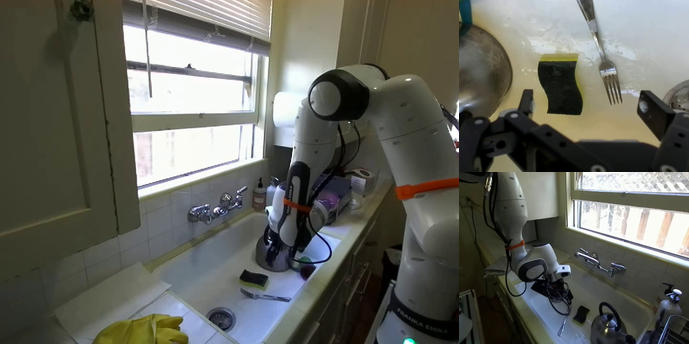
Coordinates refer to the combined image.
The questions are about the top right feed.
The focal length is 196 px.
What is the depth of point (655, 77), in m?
0.336
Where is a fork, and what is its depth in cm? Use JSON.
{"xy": [593, 27], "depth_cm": 31.1}
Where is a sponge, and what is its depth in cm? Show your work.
Location: (560, 86)
Edge pixels: (556, 53), (562, 114)
Size in pixels = √((562 − 556)² + (114 − 53)²) = 61 px
True size ≈ 12.1 cm
Depth = focal length × true size / size in pixels = 196 × 12.1 / 61 = 38.9 cm
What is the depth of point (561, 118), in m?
0.428
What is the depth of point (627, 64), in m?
0.334
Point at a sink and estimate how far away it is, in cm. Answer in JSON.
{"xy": [659, 23], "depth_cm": 29.1}
